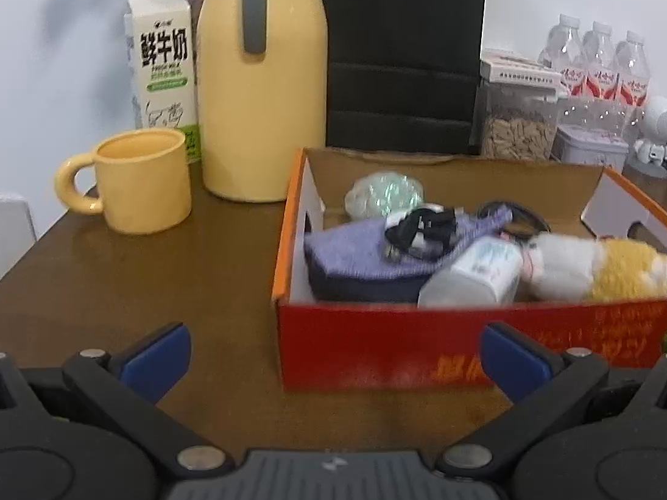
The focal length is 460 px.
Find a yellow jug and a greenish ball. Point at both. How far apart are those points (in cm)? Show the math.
Yellow jug: at (266, 75), depth ~ 41.1 cm
Greenish ball: at (385, 193), depth ~ 38.1 cm
Difference in the image plane ~ 15.6 cm
Depth difference = 41.1 - 38.1 = 3.0 cm
Distance = sqrt(difference in the image plane**2 + depth difference**2) = sqrt(15.6**2 + 3.0**2) = 15.9 cm
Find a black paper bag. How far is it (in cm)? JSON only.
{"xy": [400, 32], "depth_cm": 52.6}
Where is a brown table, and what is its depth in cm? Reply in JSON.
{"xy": [126, 282], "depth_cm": 34.1}
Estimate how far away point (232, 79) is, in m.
0.413
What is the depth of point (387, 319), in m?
0.222
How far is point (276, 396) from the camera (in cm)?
25.2
